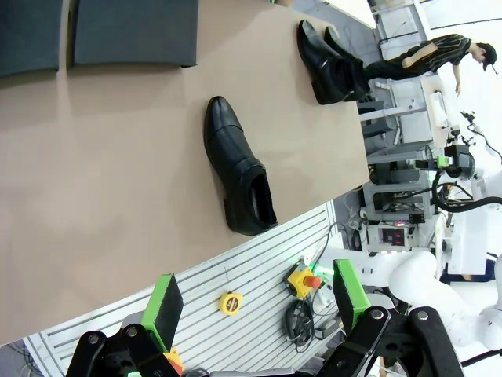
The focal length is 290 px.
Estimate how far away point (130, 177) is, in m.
0.441
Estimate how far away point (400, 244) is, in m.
2.575
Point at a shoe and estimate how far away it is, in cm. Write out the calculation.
Position in the image: (249, 215)
Opposite edges: (216, 96), (257, 233)
Span in the image = sqrt((257 - 216)^2 + (233 - 96)^2) = 143 px
True span ≈ 27.0 cm
Depth = focal length * true span / span in the image = 290 * 27.0 / 143 = 54.8 cm
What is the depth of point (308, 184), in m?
0.747
